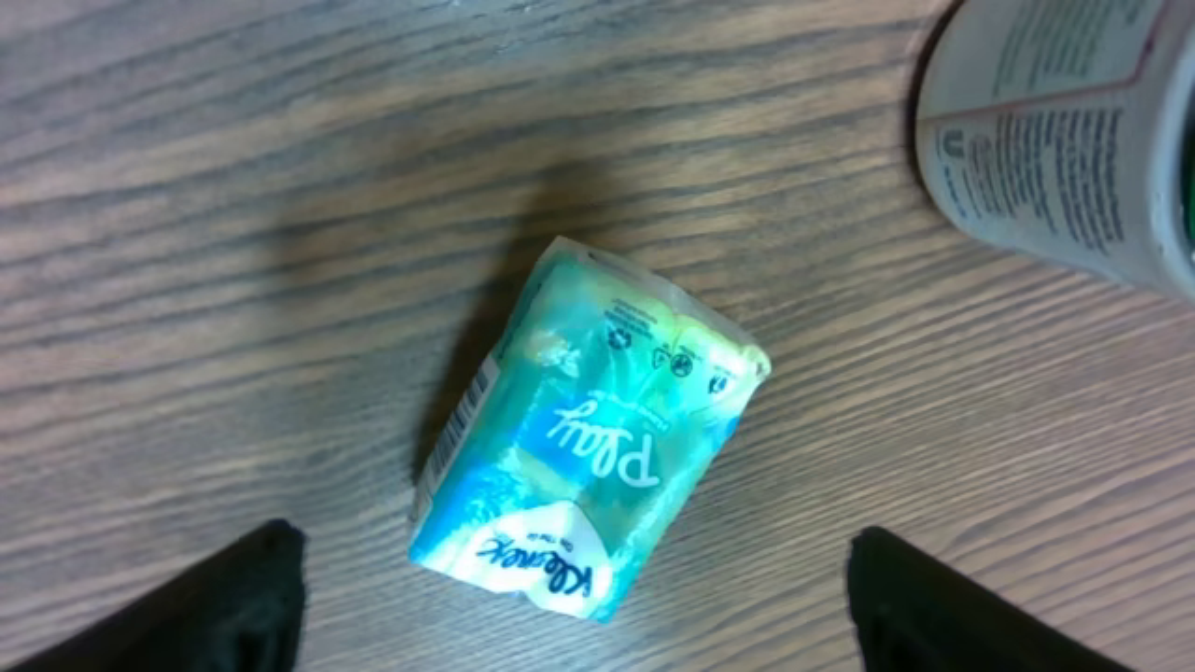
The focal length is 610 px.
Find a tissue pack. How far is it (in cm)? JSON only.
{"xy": [589, 439], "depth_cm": 11.2}
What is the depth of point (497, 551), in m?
0.12
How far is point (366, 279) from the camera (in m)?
0.13
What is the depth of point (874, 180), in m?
0.14
